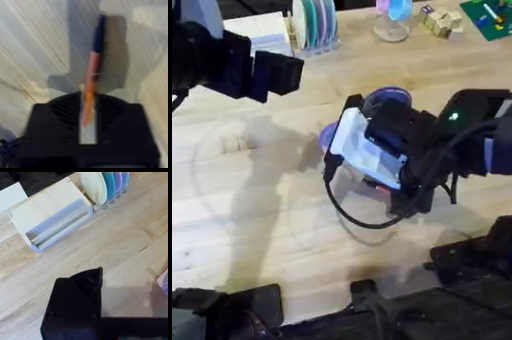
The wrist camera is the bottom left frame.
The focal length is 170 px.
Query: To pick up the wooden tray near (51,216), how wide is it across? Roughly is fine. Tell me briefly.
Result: The wooden tray near (51,216) has a width of 5 inches.
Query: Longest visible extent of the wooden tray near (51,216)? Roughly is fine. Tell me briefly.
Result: The longest side of the wooden tray near (51,216) is approximately 7 inches.
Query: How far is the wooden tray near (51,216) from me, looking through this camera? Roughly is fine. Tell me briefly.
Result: The range from the camera to the wooden tray near (51,216) is 17 inches.
